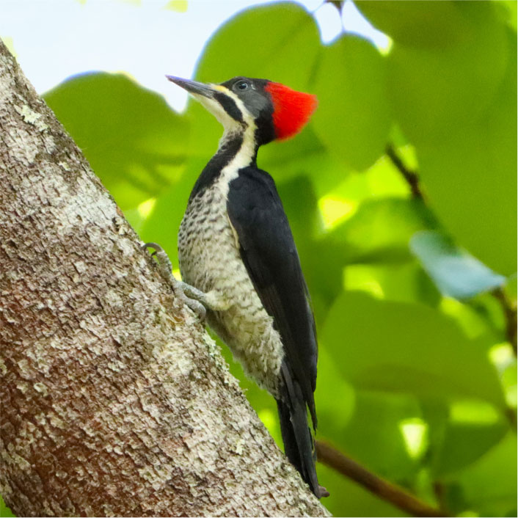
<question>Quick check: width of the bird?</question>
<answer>10.1 cm</answer>
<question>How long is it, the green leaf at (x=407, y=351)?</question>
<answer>12.7 cm</answer>
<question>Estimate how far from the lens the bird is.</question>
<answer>73.5 cm</answer>
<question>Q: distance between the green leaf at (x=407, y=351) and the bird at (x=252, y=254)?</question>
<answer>12.8 cm</answer>
